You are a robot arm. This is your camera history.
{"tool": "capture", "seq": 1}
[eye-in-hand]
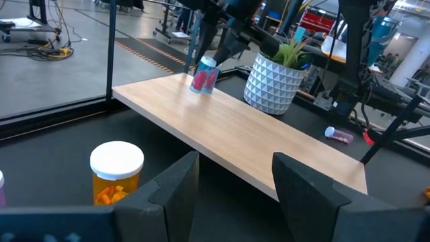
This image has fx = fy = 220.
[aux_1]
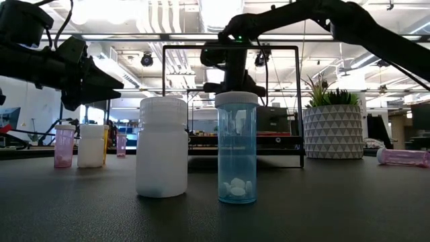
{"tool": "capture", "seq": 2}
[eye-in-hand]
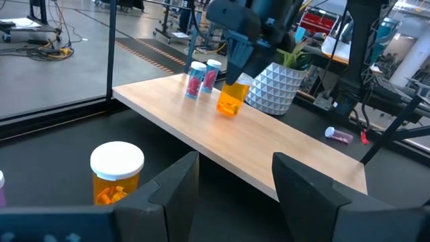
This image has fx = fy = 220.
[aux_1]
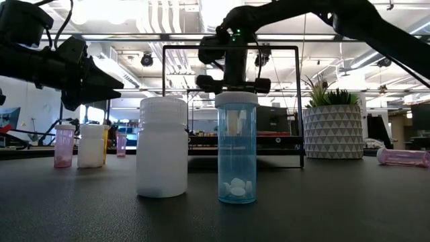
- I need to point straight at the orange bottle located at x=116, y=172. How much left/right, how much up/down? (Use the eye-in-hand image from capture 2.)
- 93 mm left / 44 mm down
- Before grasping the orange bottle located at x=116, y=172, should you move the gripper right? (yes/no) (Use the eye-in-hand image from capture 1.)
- No
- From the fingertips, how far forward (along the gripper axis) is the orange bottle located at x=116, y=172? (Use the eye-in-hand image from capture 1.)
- 58 mm
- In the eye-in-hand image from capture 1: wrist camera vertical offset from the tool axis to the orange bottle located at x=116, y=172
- 44 mm down
